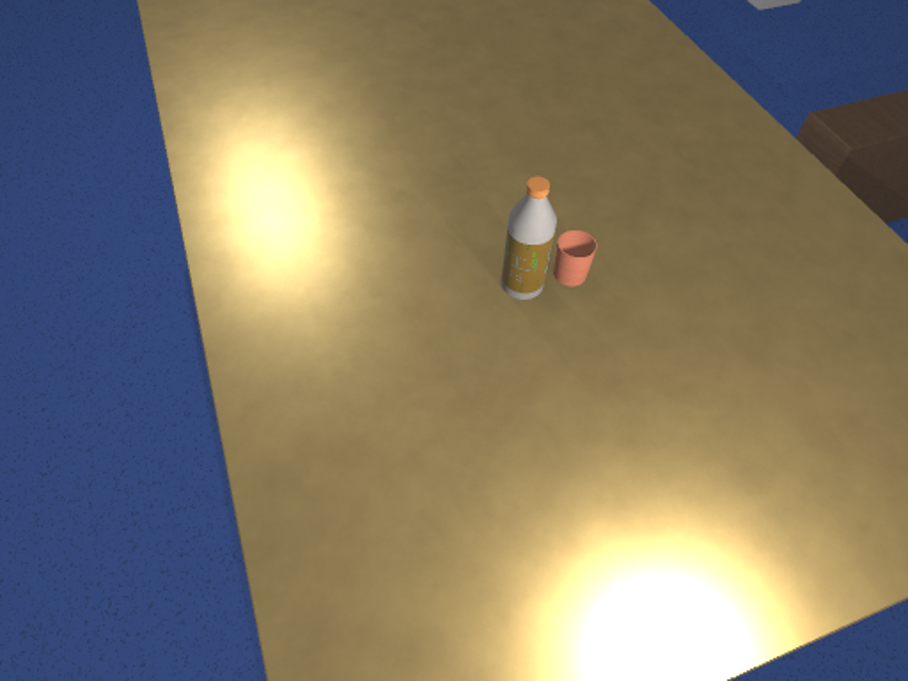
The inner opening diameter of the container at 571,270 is 2 inches.
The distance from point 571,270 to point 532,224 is 5 inches.
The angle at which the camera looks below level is 54 deg.
